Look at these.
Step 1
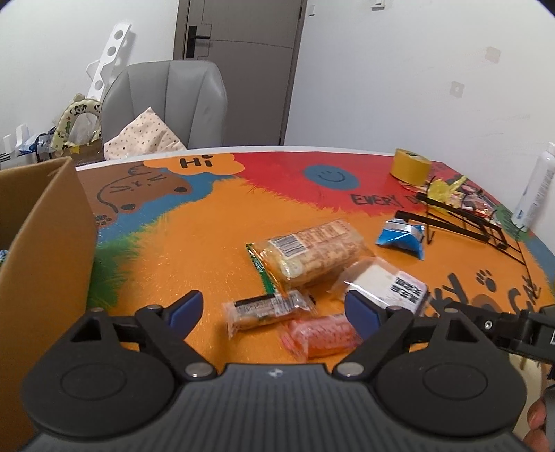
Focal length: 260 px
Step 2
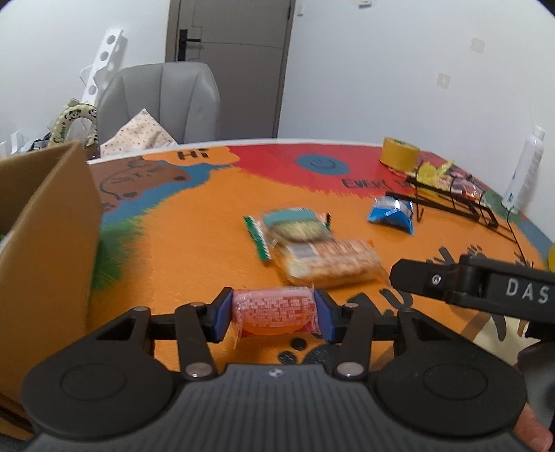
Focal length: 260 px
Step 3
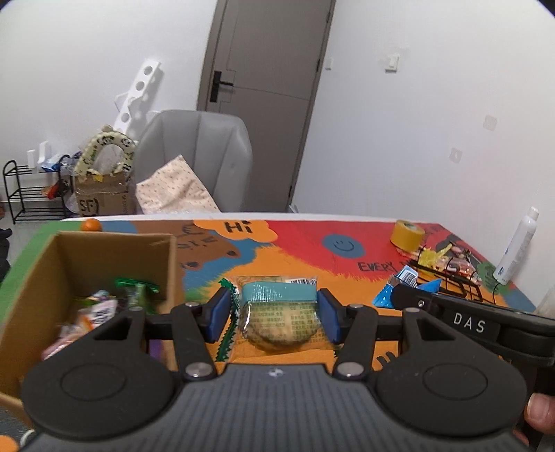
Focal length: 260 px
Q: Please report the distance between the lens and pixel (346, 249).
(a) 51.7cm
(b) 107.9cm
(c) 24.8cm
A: (a)
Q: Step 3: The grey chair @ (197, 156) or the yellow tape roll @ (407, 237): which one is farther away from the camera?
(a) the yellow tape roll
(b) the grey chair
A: (b)
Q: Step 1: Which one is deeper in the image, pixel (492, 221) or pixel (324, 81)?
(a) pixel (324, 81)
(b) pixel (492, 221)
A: (a)
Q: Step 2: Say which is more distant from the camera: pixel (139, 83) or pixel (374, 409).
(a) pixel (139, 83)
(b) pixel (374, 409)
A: (a)
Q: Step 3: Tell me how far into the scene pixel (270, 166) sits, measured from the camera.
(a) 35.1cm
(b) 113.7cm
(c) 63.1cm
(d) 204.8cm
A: (d)
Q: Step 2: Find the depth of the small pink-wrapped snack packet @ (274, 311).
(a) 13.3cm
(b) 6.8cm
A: (a)
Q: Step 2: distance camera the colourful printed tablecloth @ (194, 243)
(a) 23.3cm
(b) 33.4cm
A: (a)
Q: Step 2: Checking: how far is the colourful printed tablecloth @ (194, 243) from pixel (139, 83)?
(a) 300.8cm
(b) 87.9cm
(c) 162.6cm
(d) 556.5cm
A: (b)
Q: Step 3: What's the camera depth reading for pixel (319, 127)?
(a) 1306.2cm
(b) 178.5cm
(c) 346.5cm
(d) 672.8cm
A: (b)
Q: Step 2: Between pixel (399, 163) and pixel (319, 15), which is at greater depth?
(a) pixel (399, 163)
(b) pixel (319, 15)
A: (b)
